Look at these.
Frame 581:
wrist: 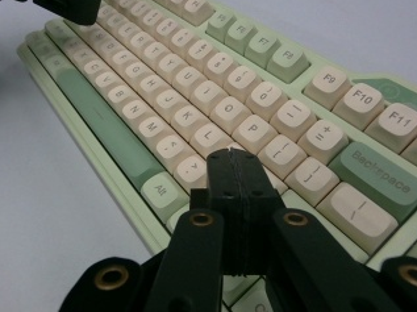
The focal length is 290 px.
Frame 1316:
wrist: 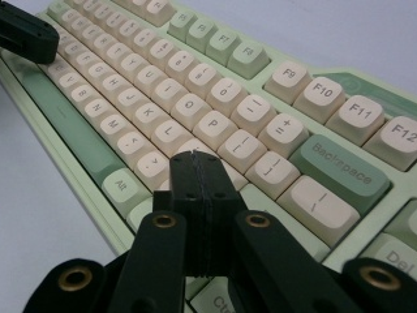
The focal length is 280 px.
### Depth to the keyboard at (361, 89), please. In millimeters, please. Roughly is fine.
about 140 mm

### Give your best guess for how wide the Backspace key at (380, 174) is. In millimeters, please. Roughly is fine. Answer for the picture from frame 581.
about 17 mm

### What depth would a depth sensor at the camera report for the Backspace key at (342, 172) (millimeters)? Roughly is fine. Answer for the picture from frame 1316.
about 116 mm

